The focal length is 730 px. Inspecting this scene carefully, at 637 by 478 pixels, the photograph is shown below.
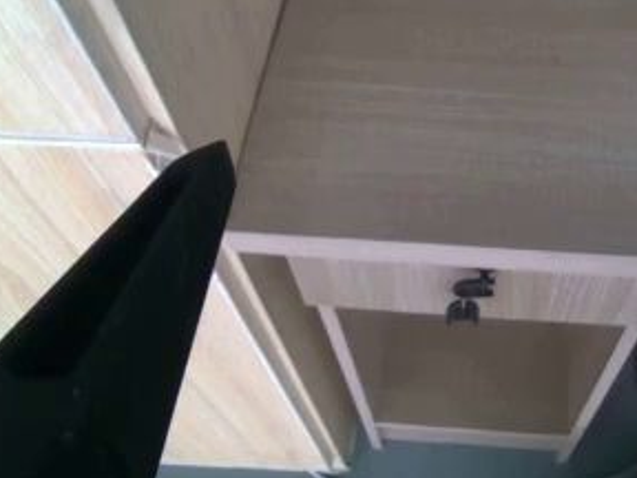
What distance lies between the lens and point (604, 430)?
1047mm

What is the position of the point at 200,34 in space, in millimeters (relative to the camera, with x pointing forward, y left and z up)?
(427, 67, 115)

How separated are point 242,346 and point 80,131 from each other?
0.276m

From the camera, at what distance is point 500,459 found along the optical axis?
1052 millimetres

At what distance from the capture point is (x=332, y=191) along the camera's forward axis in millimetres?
492

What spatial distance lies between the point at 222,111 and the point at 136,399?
0.389 m

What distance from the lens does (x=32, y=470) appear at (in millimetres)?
80

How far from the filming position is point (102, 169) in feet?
1.358

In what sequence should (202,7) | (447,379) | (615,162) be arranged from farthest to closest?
(447,379)
(615,162)
(202,7)

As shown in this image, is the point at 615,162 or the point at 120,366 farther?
the point at 615,162

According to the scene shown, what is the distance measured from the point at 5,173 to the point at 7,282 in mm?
151

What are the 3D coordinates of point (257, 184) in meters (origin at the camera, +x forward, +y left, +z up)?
(0.502, 0.040, 0.036)

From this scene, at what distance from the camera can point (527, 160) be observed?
1.589ft

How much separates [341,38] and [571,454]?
2.445 feet

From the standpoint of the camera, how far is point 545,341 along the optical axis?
1.024 m

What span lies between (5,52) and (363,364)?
0.591 meters

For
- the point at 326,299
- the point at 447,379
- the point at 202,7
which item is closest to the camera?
the point at 202,7

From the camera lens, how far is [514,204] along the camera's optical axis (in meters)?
0.468

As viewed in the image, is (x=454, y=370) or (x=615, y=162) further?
(x=454, y=370)

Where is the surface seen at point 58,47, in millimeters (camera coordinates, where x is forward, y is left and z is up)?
(332, 110, 82)

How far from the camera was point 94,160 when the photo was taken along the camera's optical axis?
40.6 cm

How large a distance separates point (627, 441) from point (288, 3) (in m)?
0.801

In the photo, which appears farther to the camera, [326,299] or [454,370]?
[454,370]
